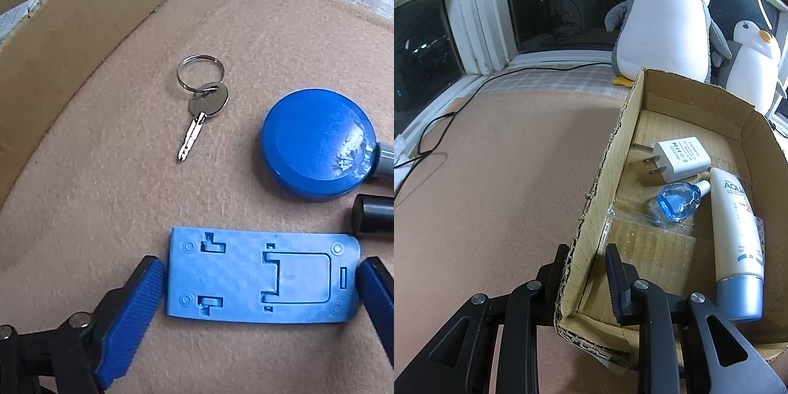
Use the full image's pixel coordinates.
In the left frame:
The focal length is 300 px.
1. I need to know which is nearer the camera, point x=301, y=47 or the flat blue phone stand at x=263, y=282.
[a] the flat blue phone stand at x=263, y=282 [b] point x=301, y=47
a
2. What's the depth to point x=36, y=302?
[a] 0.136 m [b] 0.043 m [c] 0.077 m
a
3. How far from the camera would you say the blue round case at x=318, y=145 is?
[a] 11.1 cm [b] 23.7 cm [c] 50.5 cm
a
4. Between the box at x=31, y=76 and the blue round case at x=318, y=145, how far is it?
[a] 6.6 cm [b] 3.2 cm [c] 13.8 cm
c
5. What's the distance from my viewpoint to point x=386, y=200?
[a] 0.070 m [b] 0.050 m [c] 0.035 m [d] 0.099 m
d
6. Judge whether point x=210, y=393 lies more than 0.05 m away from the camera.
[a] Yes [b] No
a
